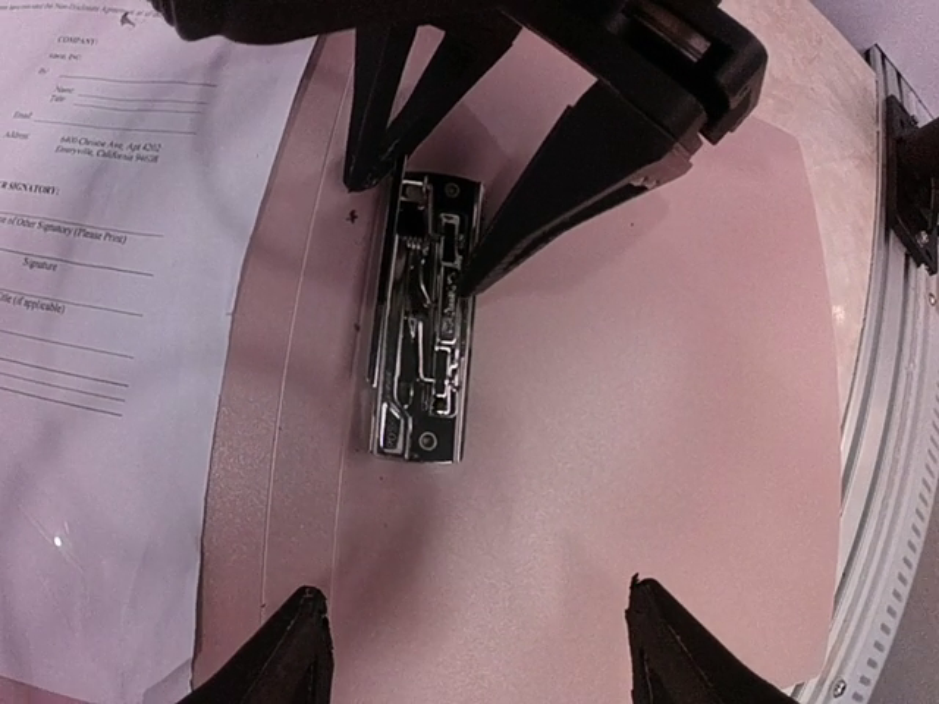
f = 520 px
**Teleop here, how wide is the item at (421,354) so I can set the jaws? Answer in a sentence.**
Width-wise, the item at (421,354) comes in at 3.1 cm.

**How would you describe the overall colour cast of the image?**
Pinkish, with muted colours.

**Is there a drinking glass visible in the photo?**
No, there is no drinking glass visible in the photo.

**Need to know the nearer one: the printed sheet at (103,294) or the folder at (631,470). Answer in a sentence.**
Out of the printed sheet at (103,294) and the folder at (631,470), closest to the camera is the printed sheet.

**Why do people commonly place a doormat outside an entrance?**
People commonly place a doormat outside an entrance so that visitors can wipe dirt and moisture from their shoes before entering.

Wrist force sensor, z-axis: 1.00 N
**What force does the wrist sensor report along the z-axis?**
The wrist sensor reports a force of 1.00 N along the z-axis.

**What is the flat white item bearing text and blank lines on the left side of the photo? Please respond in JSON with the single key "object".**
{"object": "printed paper form"}

